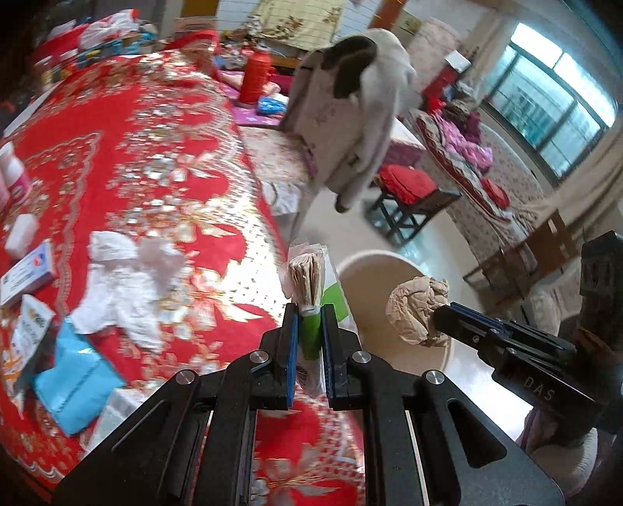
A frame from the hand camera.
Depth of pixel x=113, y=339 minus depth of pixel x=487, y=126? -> Approximately -177.3 cm
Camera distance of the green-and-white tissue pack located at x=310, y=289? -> Approximately 11.0 cm
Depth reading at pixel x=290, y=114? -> Approximately 92.9 cm
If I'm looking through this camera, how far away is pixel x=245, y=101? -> Approximately 101.9 cm
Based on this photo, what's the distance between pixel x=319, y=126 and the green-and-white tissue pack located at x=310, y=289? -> Approximately 82.7 cm
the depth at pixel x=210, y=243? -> Approximately 25.7 cm
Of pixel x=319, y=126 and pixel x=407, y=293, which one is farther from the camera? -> Pixel x=319, y=126
